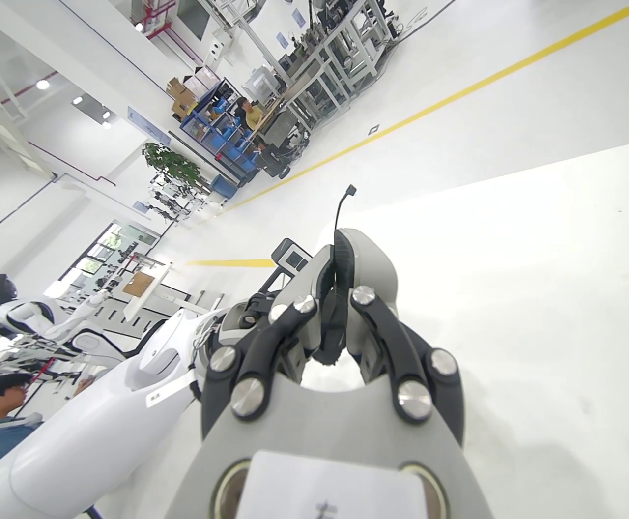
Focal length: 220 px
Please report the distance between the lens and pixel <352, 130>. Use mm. ~2786 millimetres
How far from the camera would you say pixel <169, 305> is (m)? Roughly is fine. ~2.81 metres
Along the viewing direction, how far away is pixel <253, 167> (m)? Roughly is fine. ~4.79 metres
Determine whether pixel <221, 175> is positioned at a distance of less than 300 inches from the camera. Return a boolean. true
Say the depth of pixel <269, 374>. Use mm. ~65 millimetres
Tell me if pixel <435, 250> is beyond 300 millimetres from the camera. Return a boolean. true
